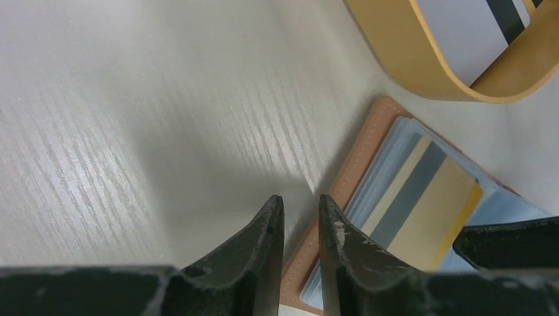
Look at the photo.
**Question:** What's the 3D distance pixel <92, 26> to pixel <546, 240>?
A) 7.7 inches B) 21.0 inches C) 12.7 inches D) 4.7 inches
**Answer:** A

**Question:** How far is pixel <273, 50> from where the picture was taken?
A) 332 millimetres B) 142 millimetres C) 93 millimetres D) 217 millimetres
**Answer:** B

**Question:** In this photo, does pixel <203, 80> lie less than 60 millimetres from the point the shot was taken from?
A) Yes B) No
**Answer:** B

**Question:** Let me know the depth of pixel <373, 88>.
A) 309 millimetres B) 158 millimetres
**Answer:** B

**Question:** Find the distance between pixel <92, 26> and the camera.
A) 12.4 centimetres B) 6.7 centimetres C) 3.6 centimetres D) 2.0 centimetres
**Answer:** A

